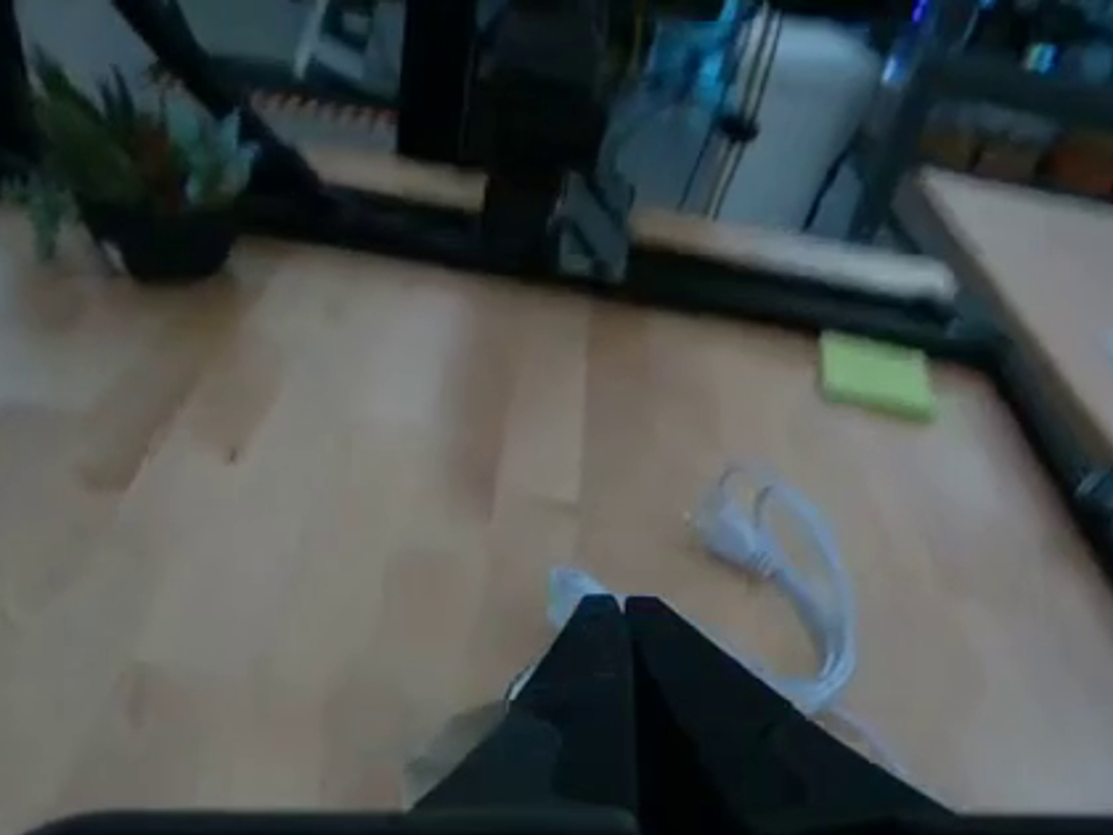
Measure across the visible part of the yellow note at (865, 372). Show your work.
Physical size: about 8.0 cm
Endpoints: (819, 361), (932, 390)
Size in pixels = sqrt((932 - 819)^2 + (390 - 361)^2) = 117 px
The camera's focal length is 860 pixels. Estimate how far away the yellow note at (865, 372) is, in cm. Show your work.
Distance = focal length * physical size / size in pixels = 860 * 8.0 / 117 = 58.8 cm
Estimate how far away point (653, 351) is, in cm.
59.2
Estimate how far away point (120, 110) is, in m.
0.488
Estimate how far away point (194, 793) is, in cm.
30.4
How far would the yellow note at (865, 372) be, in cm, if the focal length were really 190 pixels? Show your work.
Distance = focal length * physical size / size in pixels = 190 * 8.0 / 117 = 13.0 cm
